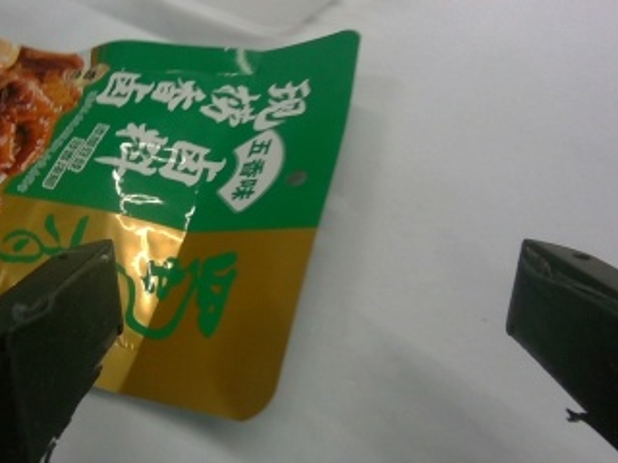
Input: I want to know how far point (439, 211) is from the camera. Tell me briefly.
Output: Maybe 16.7 cm.
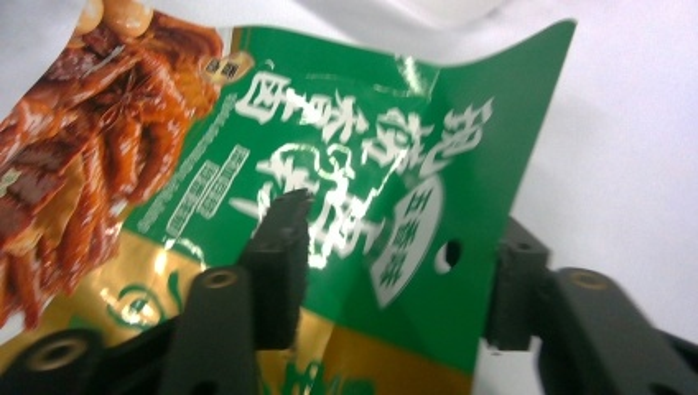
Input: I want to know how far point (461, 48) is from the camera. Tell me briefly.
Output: Maybe 17.1 cm.
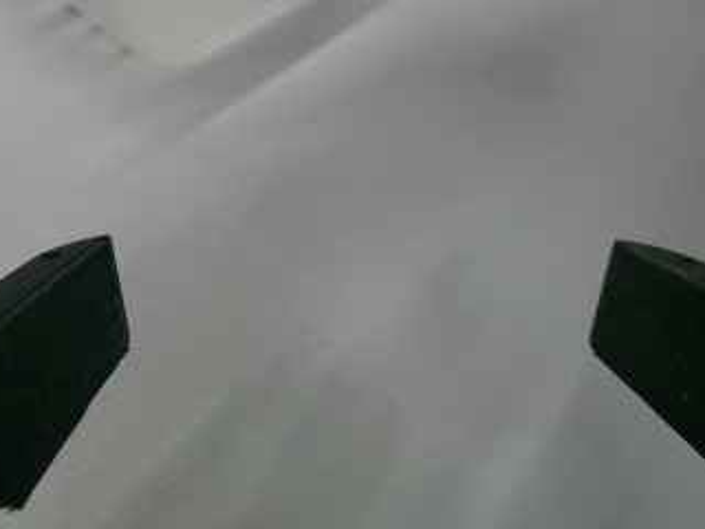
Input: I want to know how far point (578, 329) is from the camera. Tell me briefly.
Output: Maybe 15.4 cm.
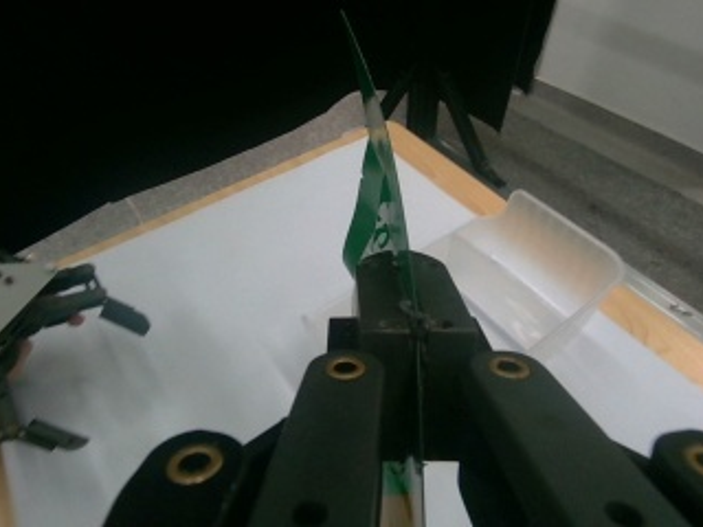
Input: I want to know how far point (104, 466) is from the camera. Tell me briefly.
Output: Maybe 38.1 cm.
